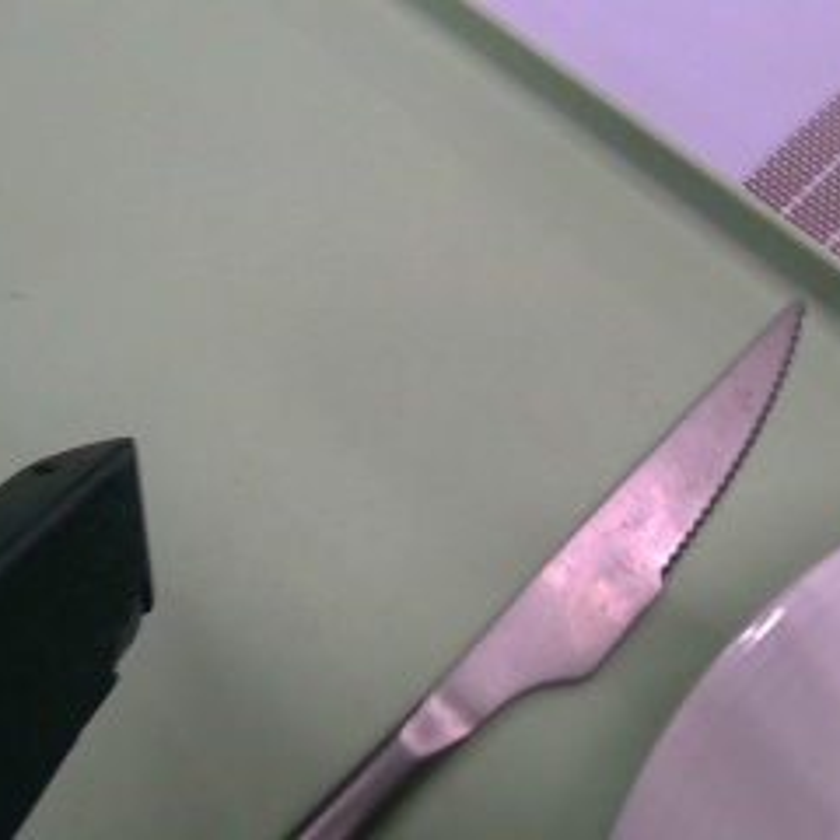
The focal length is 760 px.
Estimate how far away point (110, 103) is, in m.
0.216
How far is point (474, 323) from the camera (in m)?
0.182
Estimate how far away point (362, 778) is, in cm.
14.9
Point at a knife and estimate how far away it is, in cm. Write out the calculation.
Pixel: (614, 579)
Opposite edges: (544, 569), (618, 638)
Apparent size = √((618 − 544)² + (638 − 569)²) = 101 px
Physical size ≈ 2.0 cm
Depth = focal length × physical size ÷ apparent size = 760 × 2.0 ÷ 101 = 15.0 cm
